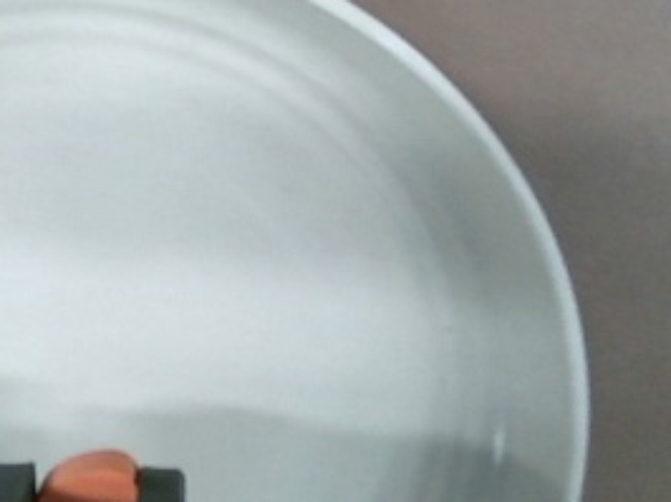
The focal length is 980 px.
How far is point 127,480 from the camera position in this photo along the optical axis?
14.9 cm

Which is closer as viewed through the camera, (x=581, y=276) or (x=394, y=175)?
(x=394, y=175)

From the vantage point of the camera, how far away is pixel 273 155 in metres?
0.19

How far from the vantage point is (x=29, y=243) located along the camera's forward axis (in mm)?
182

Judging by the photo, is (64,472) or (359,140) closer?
(64,472)

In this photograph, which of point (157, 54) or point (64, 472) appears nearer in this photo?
point (64, 472)

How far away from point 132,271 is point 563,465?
0.296 feet

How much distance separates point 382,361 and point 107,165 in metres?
0.07

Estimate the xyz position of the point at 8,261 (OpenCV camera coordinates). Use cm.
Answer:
(-6.3, 0.2, 18.2)

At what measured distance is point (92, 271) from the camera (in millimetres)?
187

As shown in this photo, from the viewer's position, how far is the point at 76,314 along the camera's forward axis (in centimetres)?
18.8

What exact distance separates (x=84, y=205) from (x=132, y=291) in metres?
0.02

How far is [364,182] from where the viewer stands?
0.618ft

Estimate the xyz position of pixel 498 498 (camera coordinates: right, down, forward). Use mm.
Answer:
(31, 48, 206)

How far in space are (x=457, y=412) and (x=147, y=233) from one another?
0.234 feet

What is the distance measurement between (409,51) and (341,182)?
3.2 cm

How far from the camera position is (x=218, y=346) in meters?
0.20

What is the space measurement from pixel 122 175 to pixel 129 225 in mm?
10

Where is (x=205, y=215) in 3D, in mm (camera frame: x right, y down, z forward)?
(-25, -7, 188)

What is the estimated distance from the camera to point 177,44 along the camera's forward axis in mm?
173

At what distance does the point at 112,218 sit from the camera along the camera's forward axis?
7.26 inches

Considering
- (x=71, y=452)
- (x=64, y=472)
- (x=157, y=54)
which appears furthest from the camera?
(x=71, y=452)

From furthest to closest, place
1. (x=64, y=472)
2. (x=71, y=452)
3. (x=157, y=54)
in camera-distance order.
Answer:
(x=71, y=452)
(x=157, y=54)
(x=64, y=472)
